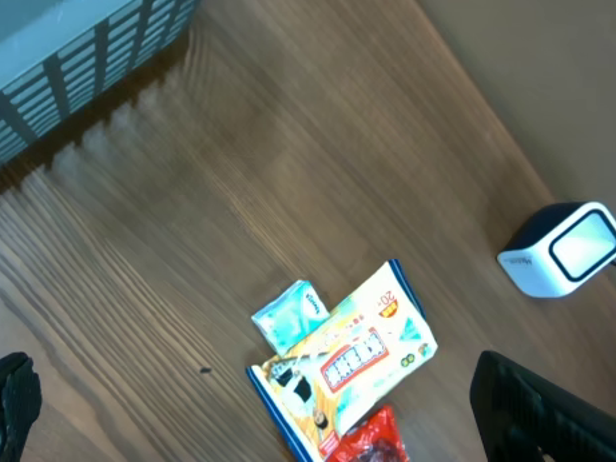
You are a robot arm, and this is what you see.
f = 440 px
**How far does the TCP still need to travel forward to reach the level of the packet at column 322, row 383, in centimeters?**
29

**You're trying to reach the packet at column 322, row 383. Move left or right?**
right

